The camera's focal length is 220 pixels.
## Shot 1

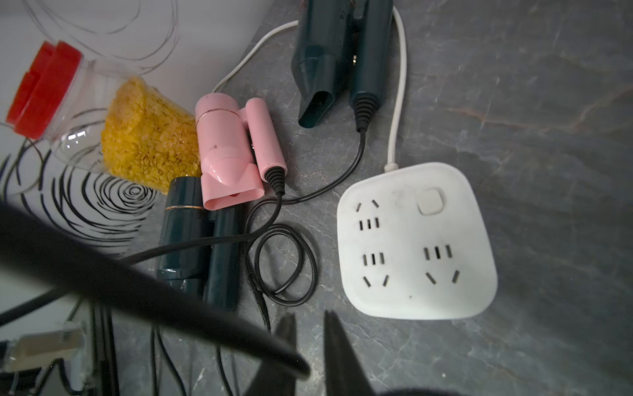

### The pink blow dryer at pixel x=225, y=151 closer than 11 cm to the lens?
No.

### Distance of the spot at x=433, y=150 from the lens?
19.0 cm.

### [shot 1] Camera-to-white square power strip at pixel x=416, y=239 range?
15.1 cm.

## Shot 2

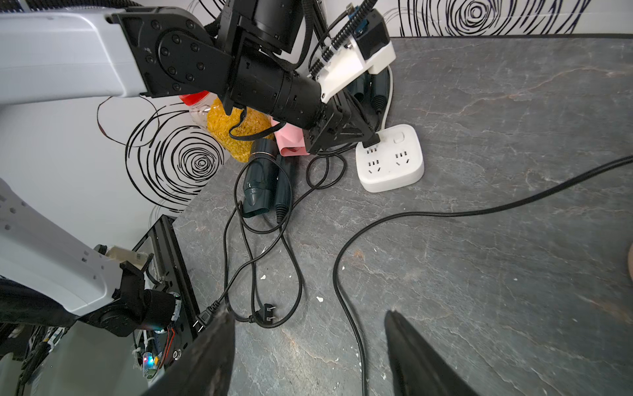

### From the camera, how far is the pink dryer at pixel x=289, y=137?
45.8 cm.

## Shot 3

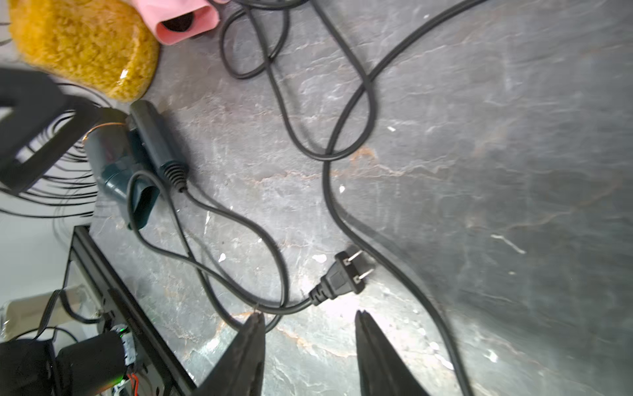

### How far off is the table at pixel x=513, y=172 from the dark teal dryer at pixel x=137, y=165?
34.6 cm.

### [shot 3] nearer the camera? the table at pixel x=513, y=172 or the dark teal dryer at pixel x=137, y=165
The table.

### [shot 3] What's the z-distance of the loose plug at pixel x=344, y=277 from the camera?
15.4 cm.

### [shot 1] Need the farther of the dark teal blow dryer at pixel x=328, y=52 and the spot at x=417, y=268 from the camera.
The dark teal blow dryer at pixel x=328, y=52.

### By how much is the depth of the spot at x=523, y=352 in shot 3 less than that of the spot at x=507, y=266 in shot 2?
12.8 cm.

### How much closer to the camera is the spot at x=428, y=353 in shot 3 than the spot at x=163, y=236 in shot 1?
13.7 cm.

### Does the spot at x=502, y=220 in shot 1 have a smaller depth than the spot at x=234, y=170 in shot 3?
Yes.

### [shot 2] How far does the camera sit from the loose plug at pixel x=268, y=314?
34.7 cm.

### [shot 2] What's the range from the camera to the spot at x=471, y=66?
38.7 cm.

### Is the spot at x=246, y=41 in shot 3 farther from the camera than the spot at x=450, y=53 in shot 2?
No.

